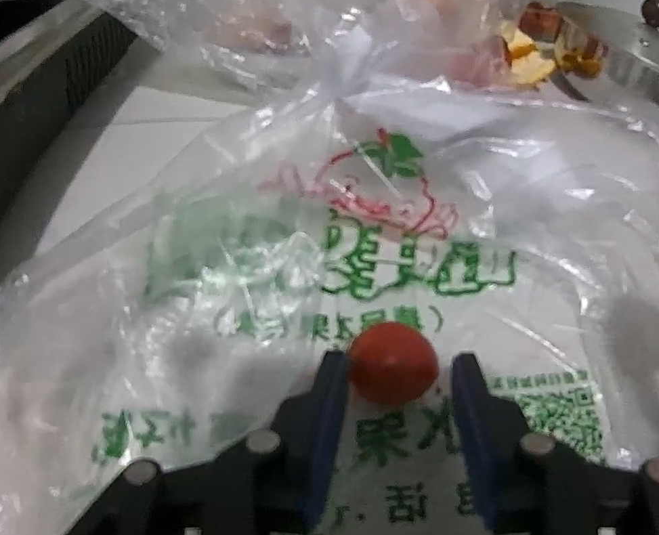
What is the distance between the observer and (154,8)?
214 millimetres

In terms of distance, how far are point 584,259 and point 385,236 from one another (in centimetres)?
8.8

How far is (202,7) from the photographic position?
8.53 inches

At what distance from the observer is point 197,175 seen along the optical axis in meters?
0.15

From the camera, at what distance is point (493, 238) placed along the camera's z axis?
0.15 metres

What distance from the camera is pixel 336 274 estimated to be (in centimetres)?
16.8

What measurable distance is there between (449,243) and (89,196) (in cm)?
19.5

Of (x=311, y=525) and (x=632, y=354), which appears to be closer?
(x=311, y=525)

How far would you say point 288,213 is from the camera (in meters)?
0.16

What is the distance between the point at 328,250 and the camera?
0.570ft

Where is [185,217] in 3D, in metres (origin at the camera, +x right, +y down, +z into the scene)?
(-0.056, -0.019, 0.152)

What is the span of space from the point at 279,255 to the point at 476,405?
98 millimetres

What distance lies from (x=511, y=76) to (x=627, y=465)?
0.808 feet

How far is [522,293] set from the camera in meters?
0.16

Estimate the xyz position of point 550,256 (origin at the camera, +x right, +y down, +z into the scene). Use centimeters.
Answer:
(9.4, -0.5, 15.9)

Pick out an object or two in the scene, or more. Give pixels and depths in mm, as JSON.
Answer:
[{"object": "flat printed plastic bag", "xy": [292, 259], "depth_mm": 164}, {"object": "small red tomato", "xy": [393, 361], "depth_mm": 117}]

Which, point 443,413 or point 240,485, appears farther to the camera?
point 443,413

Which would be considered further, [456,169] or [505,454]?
[456,169]
